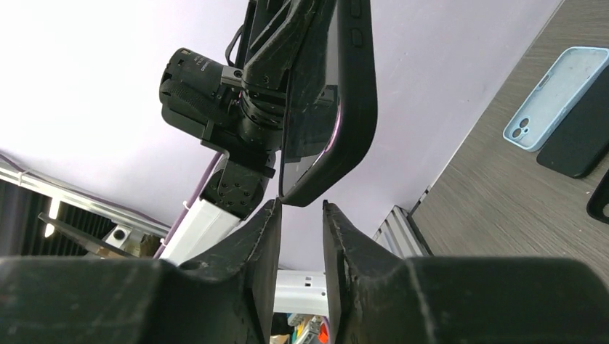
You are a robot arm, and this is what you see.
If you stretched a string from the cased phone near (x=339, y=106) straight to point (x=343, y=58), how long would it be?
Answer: 17 millimeters
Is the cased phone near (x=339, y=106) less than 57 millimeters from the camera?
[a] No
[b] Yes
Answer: [a]
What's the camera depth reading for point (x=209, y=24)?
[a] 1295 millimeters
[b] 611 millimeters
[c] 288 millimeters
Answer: [b]
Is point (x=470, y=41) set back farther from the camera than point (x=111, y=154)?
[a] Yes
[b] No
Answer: [b]
